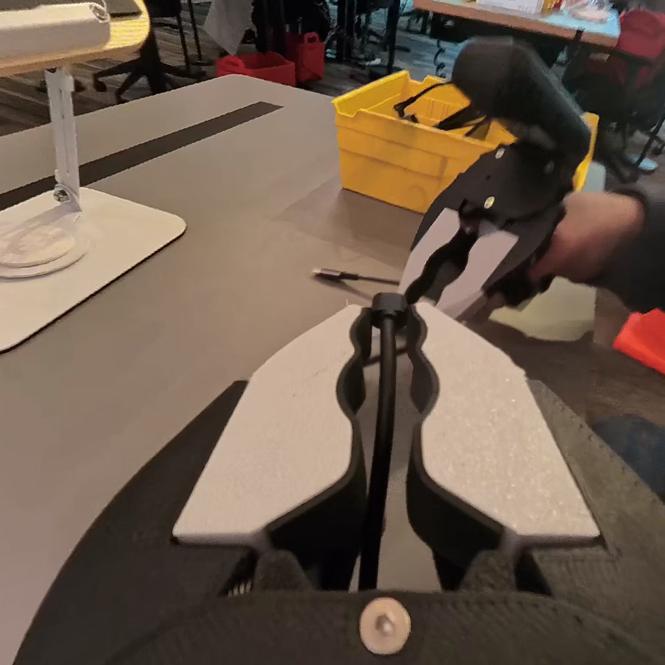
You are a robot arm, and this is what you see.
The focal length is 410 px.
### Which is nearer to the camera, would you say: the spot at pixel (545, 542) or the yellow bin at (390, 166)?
That would be the spot at pixel (545, 542).

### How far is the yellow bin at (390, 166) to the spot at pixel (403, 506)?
Straight line: 0.386m.

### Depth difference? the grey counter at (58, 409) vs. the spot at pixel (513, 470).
Roughly 0.229m.

